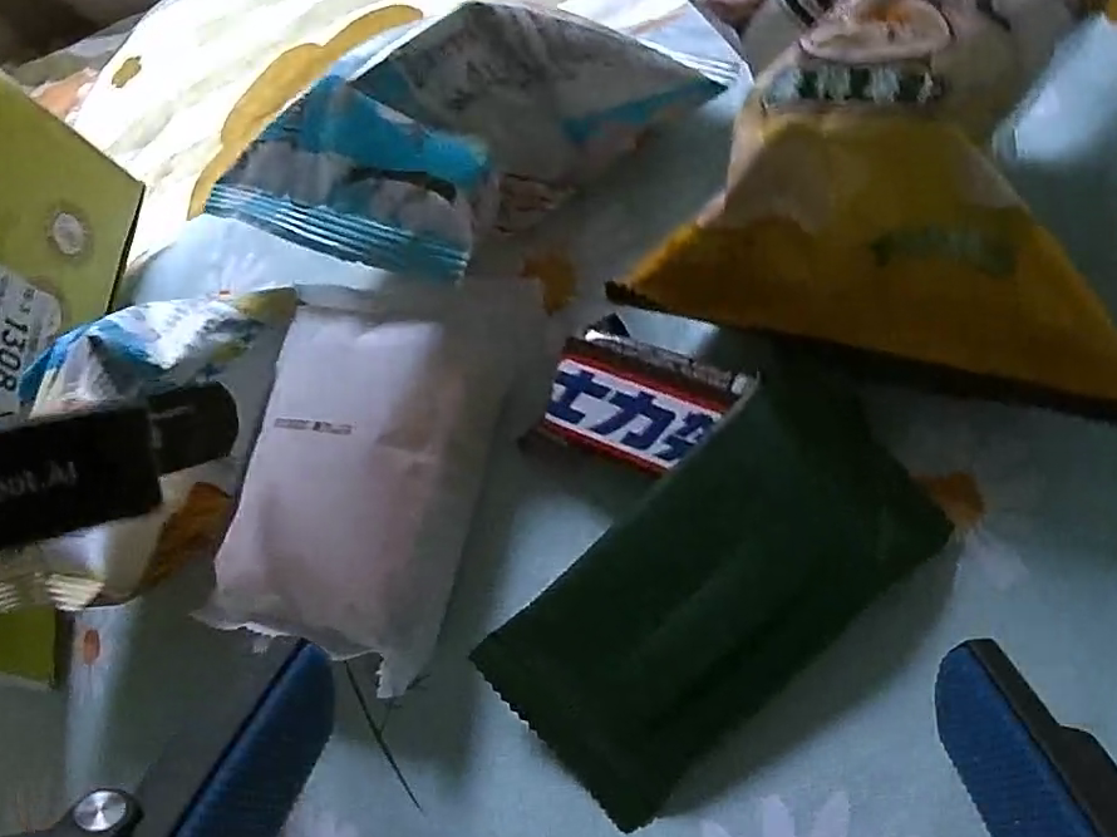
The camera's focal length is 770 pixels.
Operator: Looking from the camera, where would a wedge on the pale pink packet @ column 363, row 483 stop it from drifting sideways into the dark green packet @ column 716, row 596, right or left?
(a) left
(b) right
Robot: b
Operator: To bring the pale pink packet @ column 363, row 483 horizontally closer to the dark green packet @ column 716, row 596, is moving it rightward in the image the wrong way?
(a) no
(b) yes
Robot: a
